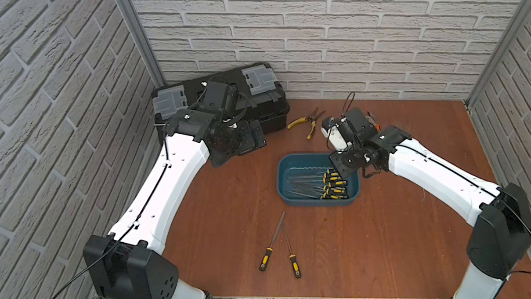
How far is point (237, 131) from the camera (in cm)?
70.3
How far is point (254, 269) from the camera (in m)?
0.840
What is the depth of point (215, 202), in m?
0.960
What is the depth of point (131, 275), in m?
0.407
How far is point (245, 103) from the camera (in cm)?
98.6
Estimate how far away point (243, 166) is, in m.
1.045
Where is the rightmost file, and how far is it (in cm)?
(330, 186), 98.1 cm
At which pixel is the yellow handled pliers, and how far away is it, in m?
(313, 116), 1.169 m
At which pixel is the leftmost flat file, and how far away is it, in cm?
(264, 262), 83.8 cm
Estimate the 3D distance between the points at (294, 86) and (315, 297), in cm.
73.1
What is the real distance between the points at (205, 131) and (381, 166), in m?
0.334
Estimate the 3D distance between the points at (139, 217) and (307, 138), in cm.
71.6
